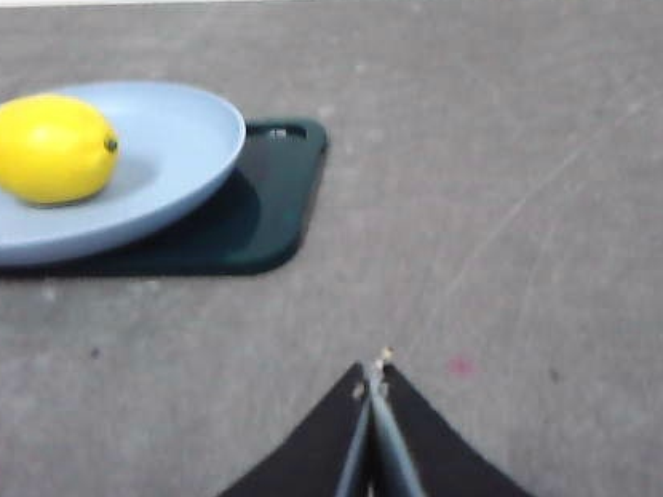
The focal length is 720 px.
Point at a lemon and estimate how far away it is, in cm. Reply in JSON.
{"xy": [45, 147], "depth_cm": 37.4}
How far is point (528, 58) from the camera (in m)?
0.58
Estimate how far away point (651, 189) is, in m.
0.40
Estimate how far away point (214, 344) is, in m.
0.32
